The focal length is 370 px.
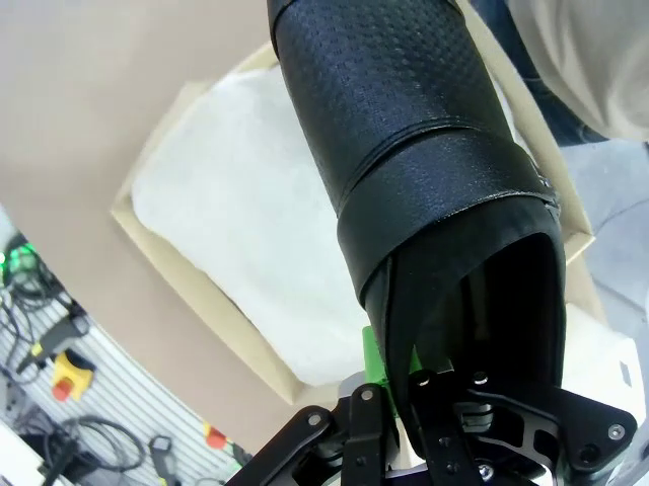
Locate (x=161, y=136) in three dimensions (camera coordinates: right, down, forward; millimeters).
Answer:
(-160, -109, 320)

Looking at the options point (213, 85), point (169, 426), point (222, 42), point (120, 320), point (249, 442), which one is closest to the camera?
point (213, 85)

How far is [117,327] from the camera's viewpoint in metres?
0.47

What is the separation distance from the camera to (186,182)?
343 mm

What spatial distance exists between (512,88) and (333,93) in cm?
26.1

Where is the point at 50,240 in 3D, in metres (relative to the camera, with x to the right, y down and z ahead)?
(-0.400, -0.012, 0.425)

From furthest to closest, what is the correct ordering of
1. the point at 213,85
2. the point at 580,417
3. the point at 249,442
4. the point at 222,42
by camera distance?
the point at 249,442 → the point at 222,42 → the point at 213,85 → the point at 580,417

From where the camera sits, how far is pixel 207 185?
0.34 m

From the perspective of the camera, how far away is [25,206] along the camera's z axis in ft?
1.34

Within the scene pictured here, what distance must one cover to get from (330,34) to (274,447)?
119mm

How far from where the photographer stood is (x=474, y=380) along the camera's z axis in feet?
0.32

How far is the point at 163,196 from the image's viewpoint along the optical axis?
36.8 cm

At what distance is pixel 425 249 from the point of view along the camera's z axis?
0.265 feet

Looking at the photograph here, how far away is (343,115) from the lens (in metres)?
0.10

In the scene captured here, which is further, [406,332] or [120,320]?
[120,320]

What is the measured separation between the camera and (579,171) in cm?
126.0

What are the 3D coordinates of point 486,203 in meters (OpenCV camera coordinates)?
(0.036, -0.010, 0.077)

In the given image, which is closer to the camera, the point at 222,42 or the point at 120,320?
the point at 222,42

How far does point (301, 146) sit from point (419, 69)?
0.626 ft

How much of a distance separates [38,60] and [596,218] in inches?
73.57

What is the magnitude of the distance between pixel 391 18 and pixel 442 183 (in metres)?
0.05

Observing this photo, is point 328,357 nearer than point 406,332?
No

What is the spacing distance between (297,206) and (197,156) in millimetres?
107
